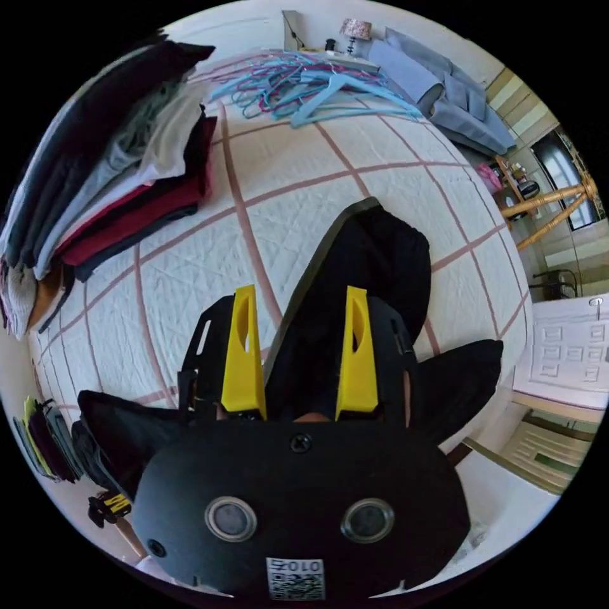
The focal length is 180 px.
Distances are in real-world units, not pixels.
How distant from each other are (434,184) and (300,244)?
305 mm

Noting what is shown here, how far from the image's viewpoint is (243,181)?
0.218 metres

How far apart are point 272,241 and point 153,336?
212 mm

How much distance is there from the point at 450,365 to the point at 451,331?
0.169ft

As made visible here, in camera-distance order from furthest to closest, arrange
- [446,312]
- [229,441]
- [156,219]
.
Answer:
[446,312] → [156,219] → [229,441]

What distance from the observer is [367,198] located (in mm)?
223

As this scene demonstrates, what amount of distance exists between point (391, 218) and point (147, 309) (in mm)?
372

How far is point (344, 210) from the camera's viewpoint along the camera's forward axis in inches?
8.67

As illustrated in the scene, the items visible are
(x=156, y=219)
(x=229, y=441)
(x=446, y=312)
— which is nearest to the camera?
(x=229, y=441)

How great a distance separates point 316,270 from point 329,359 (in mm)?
106

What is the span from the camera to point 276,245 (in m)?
0.213

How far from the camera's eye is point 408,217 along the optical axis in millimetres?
228

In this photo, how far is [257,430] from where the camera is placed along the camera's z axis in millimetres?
47

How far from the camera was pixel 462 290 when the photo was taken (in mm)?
226

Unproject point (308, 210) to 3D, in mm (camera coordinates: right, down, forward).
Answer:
(4, -138, 219)

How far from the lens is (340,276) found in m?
0.207

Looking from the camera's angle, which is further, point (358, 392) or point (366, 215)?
point (366, 215)

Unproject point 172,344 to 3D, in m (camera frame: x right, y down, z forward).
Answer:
(-0.176, 0.043, 0.194)

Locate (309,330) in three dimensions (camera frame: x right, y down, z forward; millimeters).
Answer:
(5, 21, 202)

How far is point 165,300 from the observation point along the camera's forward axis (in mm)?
199

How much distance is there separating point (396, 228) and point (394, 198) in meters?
0.068

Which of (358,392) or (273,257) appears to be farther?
(273,257)

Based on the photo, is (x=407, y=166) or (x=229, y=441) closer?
(x=229, y=441)
